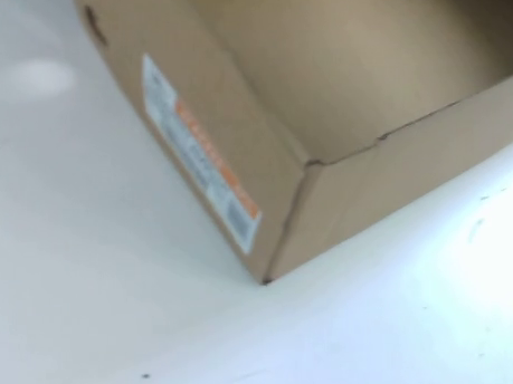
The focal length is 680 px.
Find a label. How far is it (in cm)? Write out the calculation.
Pixel: (198, 159)
Endpoints: (142, 75), (255, 237)
Size in pixels = √((255 - 142)² + (237 - 75)²) = 198 px
True size ≈ 10.8 cm
Distance from the camera = focal length · true size / size in pixels = 680 · 10.8 / 198 = 37.1 cm
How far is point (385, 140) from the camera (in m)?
0.280
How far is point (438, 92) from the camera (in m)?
0.479
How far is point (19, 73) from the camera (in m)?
0.408
